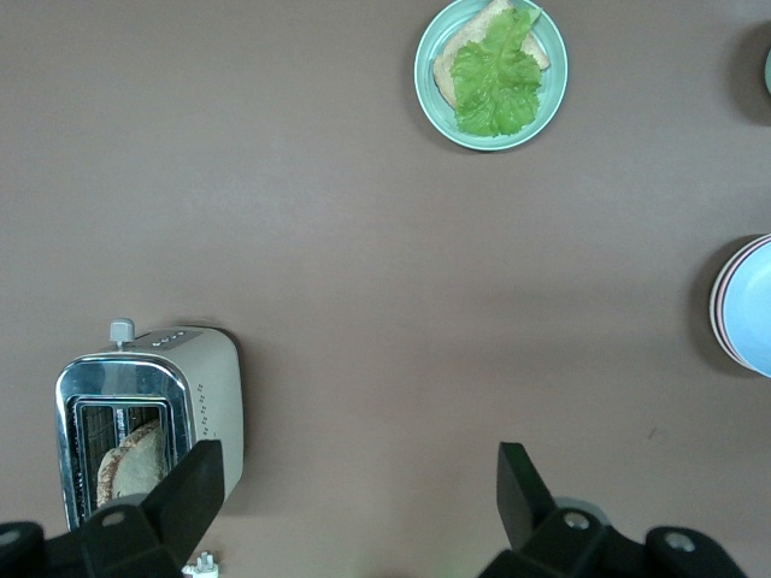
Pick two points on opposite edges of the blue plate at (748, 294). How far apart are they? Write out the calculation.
True size ~ 14.0 cm
Edge pixels: (746, 257), (746, 361)
Size in pixels = 361 - 257 = 104 px
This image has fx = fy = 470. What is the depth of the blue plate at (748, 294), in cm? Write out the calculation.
Distance = focal length * true size / size in pixels = 470 * 14.0 / 104 = 63.3 cm
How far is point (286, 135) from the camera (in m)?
0.64
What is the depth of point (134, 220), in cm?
65.4
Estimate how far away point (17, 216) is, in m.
0.66
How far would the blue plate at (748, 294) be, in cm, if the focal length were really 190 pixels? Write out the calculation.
Distance = focal length * true size / size in pixels = 190 * 14.0 / 104 = 25.6 cm
